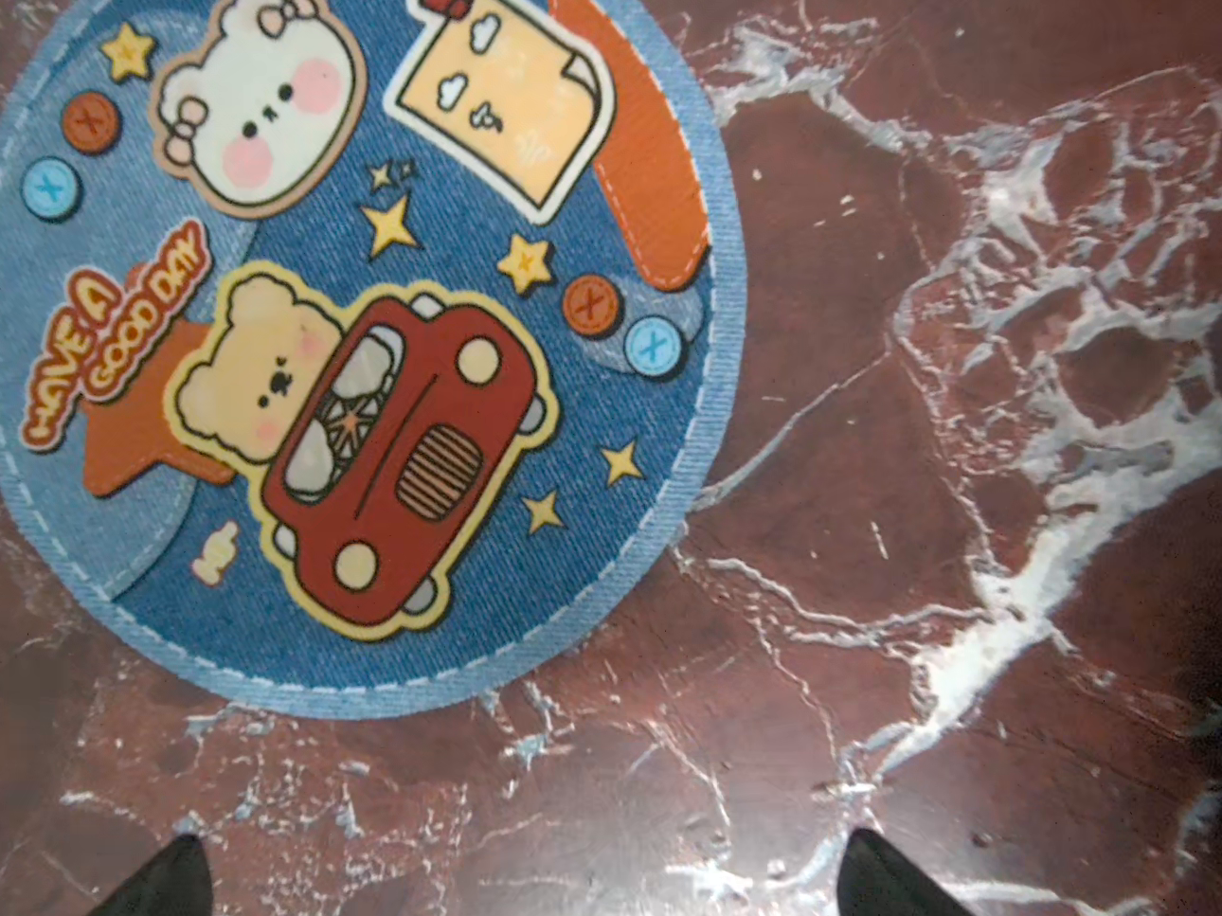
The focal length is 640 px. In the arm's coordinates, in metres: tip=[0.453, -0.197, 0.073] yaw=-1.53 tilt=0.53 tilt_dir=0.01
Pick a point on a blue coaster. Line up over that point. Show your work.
Blue coaster: pixel (357, 257)
Where the gripper would land: (519, 743)
Offset right in the image: about -0.037 m
Offset up in the image: about 0.106 m
Image right, in the arm's axes = (cos(yaw), sin(yaw)) = (cos(-1.53), sin(-1.53)) = (0.041, -0.999)
Image up, in the arm's axes = (-sin(yaw), cos(yaw)) = (0.999, 0.041)
Move = offset right * image right + offset up * image up = -0.037 * (0.041, -0.999) + 0.106 * (0.999, 0.041) = (0.104, 0.041) m
Goal = tip + move = (0.453, -0.197) + (0.104, 0.041) = (0.557, -0.156) m
Distance to move = sqrt(0.104^2 + 0.041^2) = 0.112 m
Already lined up (within 0.02 m)? 0.112 >= 0.02, so no
